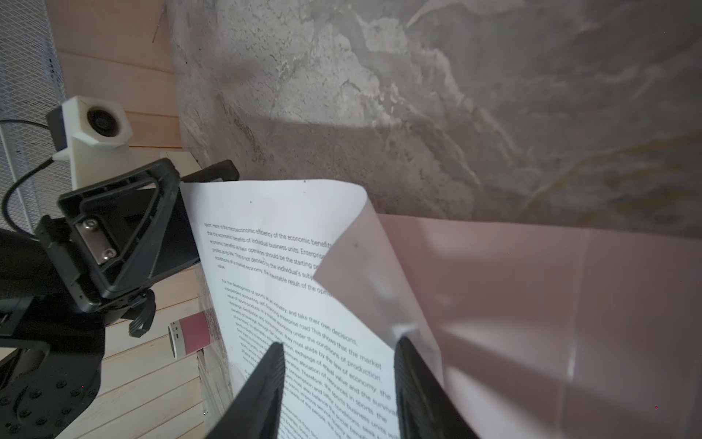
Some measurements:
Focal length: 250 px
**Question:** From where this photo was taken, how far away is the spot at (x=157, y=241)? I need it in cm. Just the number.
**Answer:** 15.7

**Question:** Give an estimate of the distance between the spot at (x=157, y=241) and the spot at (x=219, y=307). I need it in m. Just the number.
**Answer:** 0.080

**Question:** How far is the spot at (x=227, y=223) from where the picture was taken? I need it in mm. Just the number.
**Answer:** 170

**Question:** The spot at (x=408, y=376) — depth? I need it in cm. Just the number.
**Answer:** 7.6

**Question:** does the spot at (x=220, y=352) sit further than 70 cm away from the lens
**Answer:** nope

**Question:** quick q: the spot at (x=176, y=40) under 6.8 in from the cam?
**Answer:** nope

